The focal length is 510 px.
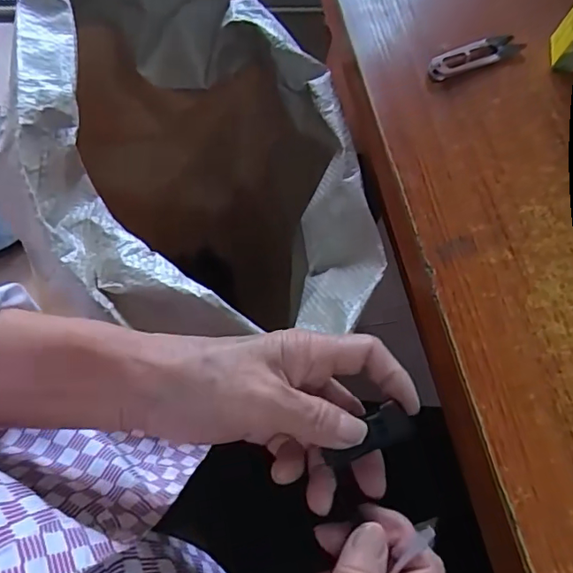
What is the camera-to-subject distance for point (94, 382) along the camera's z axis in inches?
9.86

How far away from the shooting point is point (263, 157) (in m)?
0.707

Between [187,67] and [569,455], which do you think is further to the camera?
[187,67]

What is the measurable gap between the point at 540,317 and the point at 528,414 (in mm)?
69

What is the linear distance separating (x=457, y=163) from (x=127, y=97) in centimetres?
38.7

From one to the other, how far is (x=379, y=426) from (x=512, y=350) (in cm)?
12.6

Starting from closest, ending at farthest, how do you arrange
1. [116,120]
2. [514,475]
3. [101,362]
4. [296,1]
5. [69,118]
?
[101,362]
[514,475]
[69,118]
[116,120]
[296,1]

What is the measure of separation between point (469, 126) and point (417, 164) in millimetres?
63

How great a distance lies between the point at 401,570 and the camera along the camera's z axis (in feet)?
0.810

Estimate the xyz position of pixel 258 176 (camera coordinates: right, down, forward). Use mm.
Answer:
(-40, -159, 739)

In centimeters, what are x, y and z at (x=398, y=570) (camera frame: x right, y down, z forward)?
(5.4, 13.6, 24.6)

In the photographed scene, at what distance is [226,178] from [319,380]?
0.530 meters

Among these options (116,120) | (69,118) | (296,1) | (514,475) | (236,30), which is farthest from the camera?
(296,1)

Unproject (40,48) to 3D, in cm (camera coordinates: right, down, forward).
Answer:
(-18.2, -17.6, 37.9)

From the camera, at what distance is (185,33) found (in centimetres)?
49.7

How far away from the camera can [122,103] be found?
59.3 centimetres

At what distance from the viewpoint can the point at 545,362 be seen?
0.337m

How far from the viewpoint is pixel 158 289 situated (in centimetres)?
34.9

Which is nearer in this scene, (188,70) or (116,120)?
(188,70)

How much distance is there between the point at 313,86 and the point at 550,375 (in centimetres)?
30.0

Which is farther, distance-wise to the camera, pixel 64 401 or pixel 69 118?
pixel 69 118

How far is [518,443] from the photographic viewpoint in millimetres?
314

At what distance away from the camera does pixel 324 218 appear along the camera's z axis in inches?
17.63
